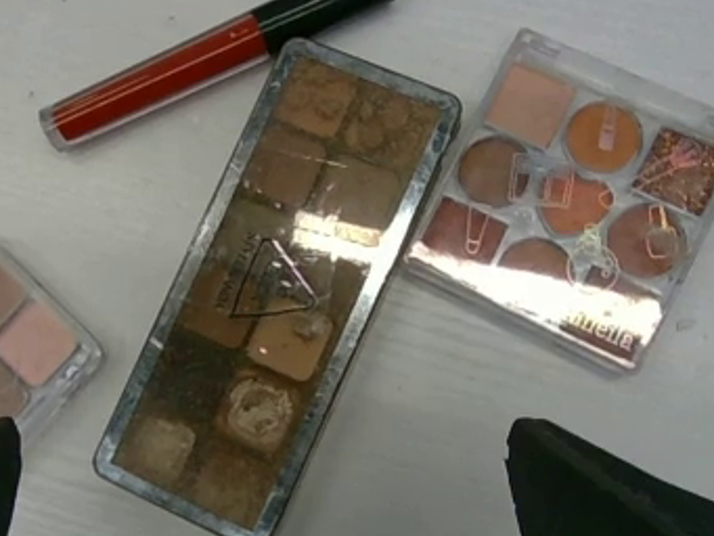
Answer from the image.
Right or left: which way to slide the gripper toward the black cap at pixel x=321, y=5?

right

